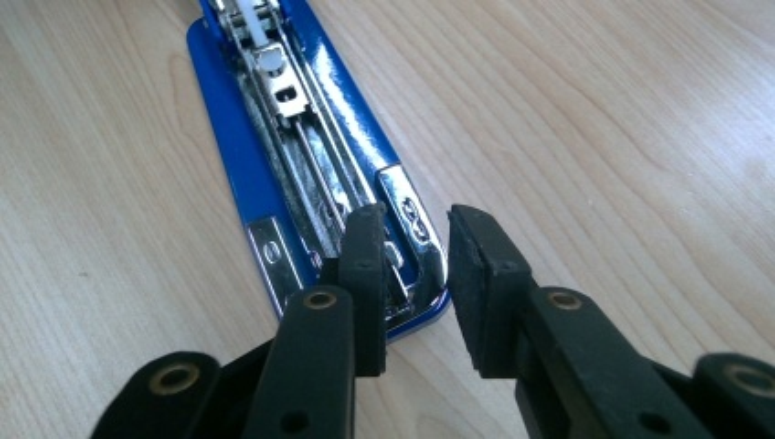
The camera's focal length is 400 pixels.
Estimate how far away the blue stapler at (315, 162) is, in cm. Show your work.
Physical size ≈ 5.4 cm
Opposite edges: (235, 193), (384, 137)
Size in pixels = √((384 − 235)² + (193 − 137)²) = 159 px
Distance = focal length × physical size / size in pixels = 400 × 5.4 / 159 = 13.6 cm
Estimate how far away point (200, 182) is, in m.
0.138
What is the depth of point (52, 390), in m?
0.119
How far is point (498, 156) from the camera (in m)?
0.149
